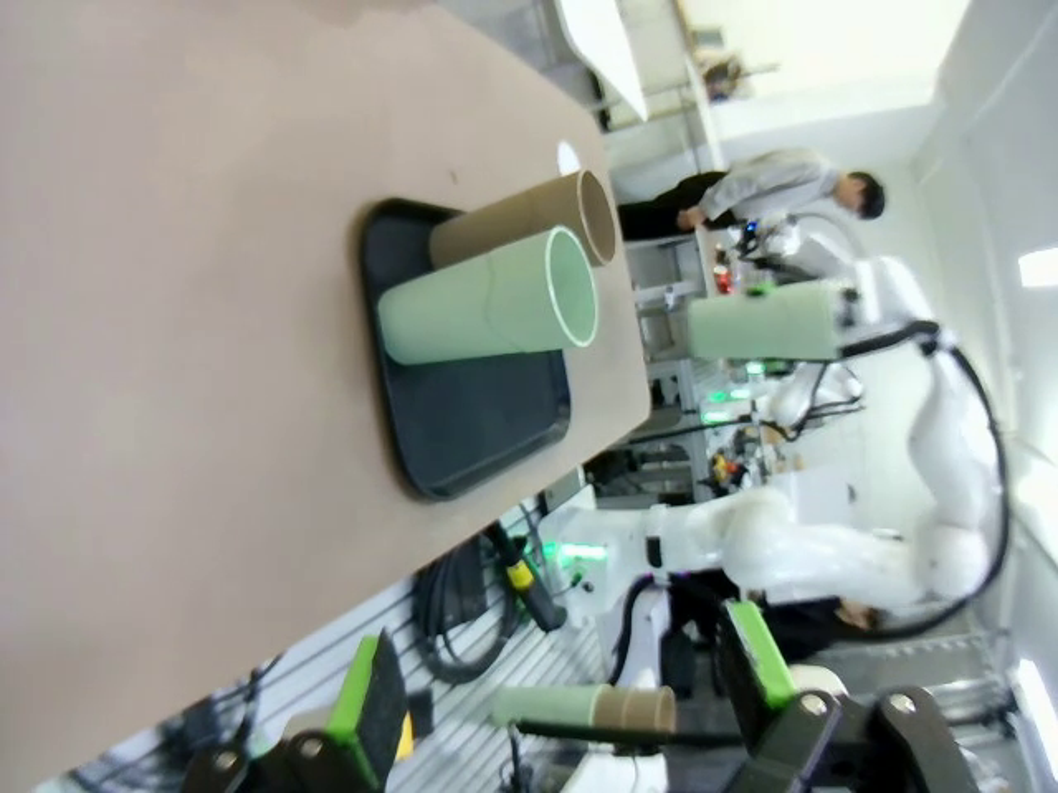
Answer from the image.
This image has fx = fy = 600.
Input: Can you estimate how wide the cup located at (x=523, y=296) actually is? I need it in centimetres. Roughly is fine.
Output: 7 cm.
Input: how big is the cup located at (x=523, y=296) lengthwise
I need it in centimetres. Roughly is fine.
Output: 17 cm.
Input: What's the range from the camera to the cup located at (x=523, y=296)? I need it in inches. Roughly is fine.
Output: 15 in.
